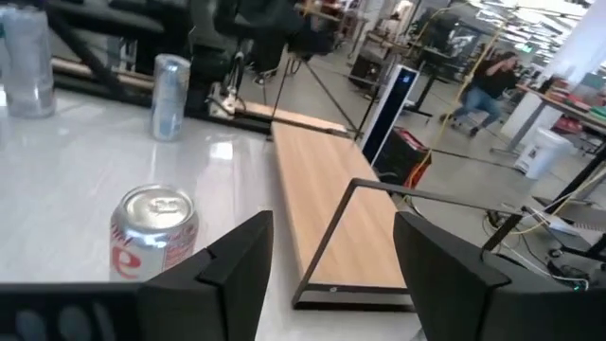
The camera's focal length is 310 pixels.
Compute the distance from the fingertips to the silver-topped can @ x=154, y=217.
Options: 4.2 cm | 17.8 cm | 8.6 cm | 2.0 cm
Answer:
17.8 cm
